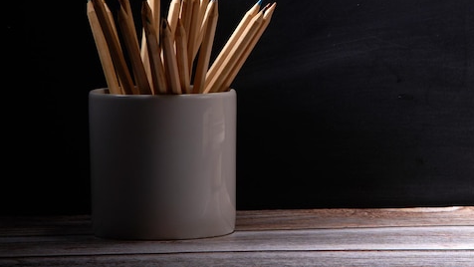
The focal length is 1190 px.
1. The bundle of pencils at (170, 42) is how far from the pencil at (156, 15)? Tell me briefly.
It's about 0.053 m.
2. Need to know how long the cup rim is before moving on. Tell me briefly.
0.101 m end to end.
